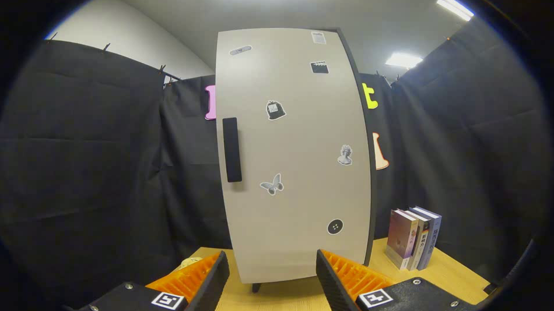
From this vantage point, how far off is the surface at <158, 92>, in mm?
1178 mm

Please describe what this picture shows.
A gripper is positioned before a tall, sticker-covered cabinet or door standing on a wooden surface, with dark curtains behind it and a few books to the right.

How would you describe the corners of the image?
Dark and vignetted

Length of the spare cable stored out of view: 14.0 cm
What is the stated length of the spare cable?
14.0 cm

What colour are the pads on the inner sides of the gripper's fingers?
Orange

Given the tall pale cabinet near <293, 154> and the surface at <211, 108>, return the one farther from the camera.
The surface at <211, 108>

